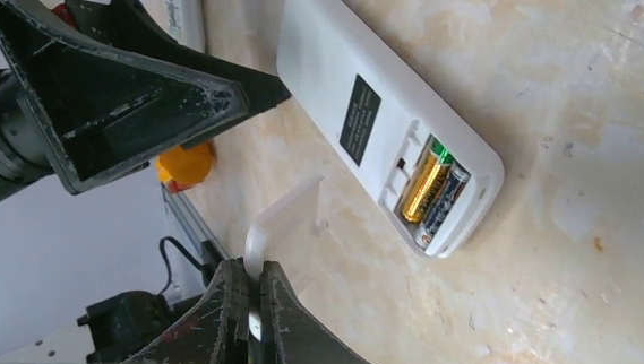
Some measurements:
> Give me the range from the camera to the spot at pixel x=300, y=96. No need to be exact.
24 cm.
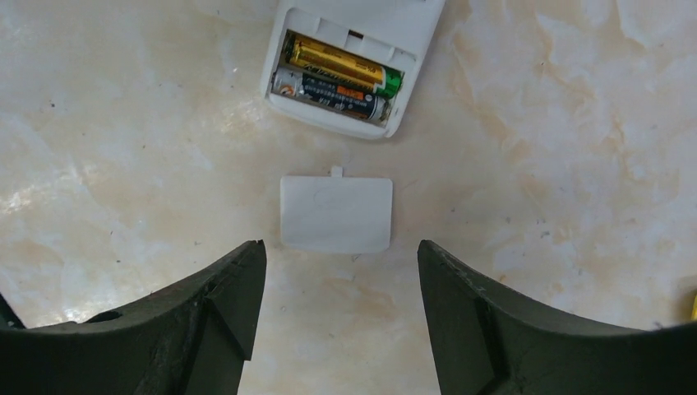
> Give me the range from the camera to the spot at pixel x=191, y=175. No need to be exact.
16 cm.
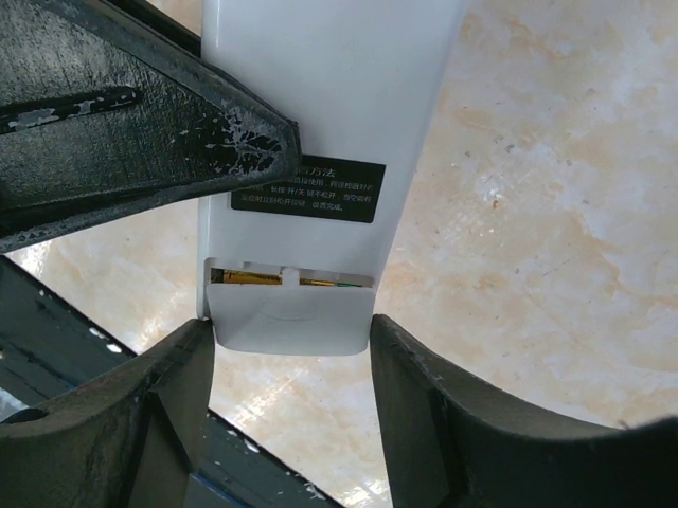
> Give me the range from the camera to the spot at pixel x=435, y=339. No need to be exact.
28 cm.
